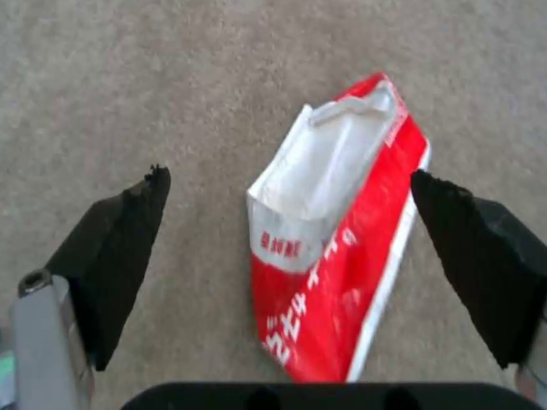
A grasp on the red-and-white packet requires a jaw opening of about 10.2 centimeters.
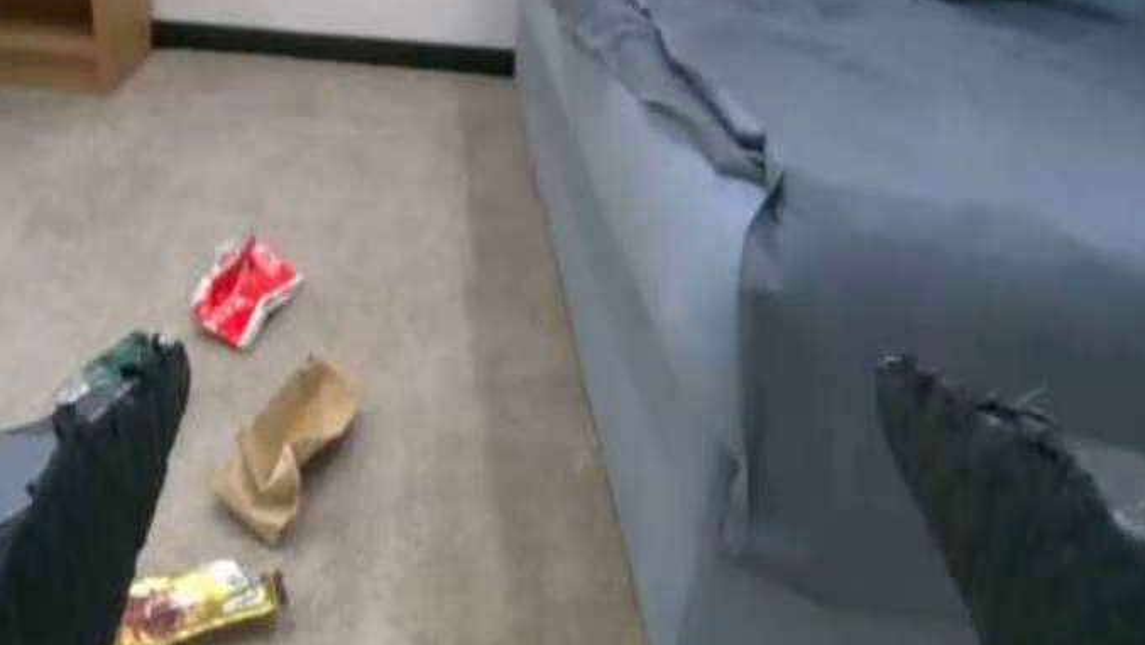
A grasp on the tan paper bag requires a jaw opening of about 6.6 centimeters.
